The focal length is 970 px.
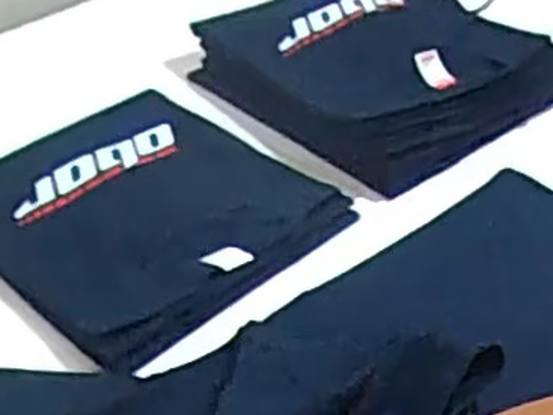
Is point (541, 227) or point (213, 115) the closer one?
point (541, 227)

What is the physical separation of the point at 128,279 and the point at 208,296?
2.94 inches

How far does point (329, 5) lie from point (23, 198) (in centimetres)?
44.2

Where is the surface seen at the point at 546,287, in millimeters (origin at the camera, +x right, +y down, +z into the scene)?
(239, 71, 851)

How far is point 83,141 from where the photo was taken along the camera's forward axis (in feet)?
3.397

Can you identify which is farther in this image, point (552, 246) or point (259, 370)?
point (552, 246)

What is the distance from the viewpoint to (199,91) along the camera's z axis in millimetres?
1165

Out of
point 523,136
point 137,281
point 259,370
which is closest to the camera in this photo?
point 259,370

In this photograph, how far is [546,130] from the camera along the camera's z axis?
1103 millimetres

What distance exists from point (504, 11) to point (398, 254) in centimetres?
39.8

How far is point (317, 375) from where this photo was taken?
770 millimetres

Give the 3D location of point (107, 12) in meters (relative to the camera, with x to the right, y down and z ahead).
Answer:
(-0.216, -0.249, 1.257)

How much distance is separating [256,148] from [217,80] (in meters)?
0.179

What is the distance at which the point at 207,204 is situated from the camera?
95.6cm

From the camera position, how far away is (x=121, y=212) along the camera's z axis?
3.144 ft

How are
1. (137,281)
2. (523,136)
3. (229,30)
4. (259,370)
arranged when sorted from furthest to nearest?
(229,30)
(523,136)
(137,281)
(259,370)

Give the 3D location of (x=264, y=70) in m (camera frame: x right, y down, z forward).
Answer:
(-0.014, -0.160, 1.136)

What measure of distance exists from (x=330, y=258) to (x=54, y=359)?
27.6 centimetres

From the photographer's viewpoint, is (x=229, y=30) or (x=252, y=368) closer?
(x=252, y=368)

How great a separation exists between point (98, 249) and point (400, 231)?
293mm

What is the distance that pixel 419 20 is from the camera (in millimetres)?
1173

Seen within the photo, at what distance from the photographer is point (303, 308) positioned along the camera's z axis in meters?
0.871

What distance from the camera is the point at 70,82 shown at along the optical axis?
1184 mm
